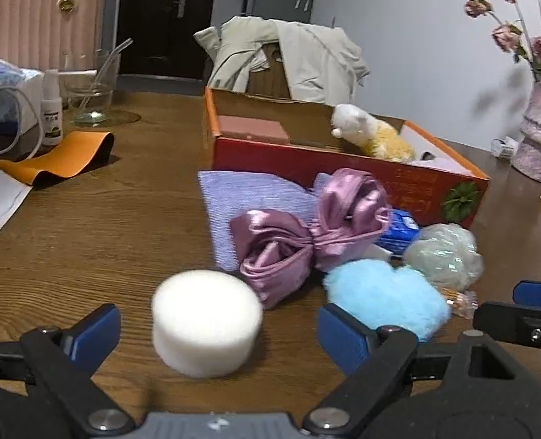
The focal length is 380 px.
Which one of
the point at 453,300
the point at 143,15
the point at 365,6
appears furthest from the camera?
the point at 143,15

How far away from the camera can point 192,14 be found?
4.118 m

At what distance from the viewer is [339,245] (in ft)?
0.855

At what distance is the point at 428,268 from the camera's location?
286 millimetres

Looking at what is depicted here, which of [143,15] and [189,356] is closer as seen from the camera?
[189,356]

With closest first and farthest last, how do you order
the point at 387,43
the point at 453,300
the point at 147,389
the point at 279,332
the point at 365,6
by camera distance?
the point at 147,389 → the point at 279,332 → the point at 453,300 → the point at 387,43 → the point at 365,6

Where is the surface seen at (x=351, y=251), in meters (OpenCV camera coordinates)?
(0.058, 0.023, 0.264)

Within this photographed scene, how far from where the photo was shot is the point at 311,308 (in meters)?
0.259

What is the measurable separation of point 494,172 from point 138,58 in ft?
14.887

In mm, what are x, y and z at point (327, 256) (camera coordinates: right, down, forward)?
(40, 26, 264)

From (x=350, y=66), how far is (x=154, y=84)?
337.5 centimetres

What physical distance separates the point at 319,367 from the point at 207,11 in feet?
15.706

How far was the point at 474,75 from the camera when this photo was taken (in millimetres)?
1122

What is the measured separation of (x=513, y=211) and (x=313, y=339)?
19.63 inches

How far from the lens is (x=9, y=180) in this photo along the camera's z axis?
0.299 metres

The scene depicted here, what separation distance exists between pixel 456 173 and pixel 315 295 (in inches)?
9.04

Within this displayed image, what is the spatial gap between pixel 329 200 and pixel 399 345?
0.575 feet

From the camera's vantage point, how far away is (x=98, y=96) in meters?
0.474

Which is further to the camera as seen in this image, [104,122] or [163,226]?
[104,122]

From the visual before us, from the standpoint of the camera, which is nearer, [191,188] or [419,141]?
[191,188]

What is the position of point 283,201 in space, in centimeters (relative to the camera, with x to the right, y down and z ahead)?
(1.0, -1.4, 29.9)

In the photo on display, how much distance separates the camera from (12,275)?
215mm

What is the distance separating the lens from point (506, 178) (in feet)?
2.349
